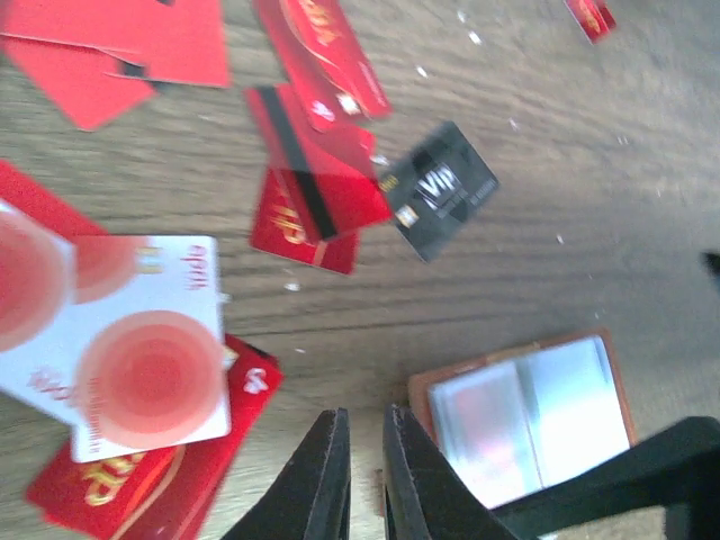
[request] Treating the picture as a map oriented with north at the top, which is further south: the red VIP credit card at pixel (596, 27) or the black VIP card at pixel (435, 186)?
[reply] The black VIP card.
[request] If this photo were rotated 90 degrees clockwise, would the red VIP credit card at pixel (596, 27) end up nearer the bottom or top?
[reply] Bottom.
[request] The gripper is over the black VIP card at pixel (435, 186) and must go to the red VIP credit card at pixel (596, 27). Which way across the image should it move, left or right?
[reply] Right.
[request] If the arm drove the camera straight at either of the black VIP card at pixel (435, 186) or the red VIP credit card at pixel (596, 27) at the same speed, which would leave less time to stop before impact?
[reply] The black VIP card.
